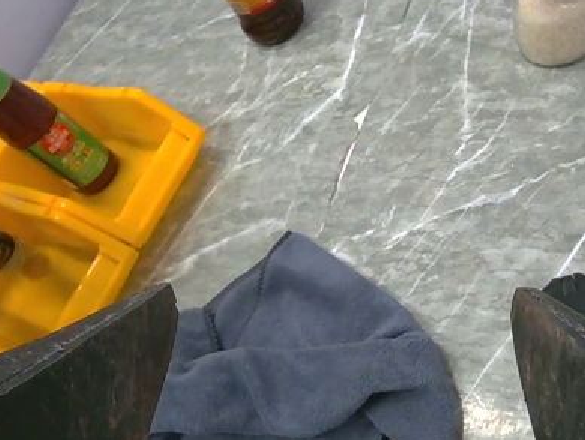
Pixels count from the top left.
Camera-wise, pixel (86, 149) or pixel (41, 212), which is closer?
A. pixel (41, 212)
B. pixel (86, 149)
A
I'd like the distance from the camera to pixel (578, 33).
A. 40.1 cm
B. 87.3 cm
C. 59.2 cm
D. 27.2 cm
A
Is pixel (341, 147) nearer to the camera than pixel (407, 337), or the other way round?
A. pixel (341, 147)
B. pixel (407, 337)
B
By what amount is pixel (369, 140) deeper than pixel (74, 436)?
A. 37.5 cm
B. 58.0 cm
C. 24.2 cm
A
